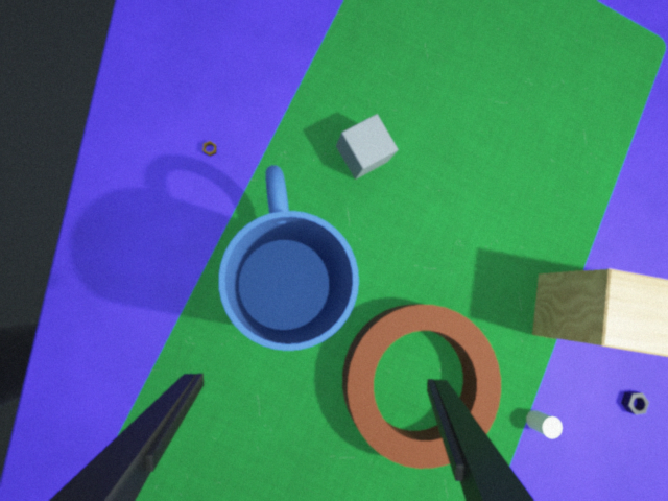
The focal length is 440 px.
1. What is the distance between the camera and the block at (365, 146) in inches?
Around 12.5 inches.
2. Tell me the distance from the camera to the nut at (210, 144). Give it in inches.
Around 13.0 inches.
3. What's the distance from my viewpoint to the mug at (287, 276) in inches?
Around 12.8 inches.
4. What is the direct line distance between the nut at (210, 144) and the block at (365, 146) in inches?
Around 4.5 inches.
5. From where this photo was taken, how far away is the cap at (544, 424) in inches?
Around 12.8 inches.
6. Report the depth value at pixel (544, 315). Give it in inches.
Around 13.4 inches.
